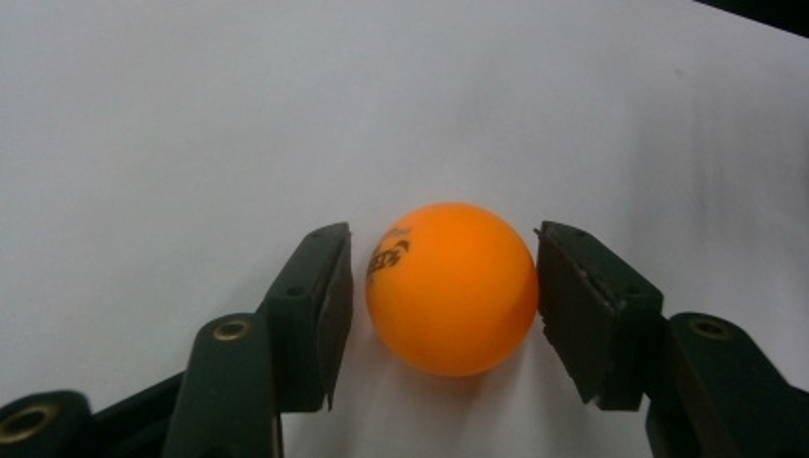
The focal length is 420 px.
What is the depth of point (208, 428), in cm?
4.7
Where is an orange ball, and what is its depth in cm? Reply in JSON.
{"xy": [451, 289], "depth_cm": 7.1}
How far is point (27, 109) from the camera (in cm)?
14.2
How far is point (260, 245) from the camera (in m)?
0.123
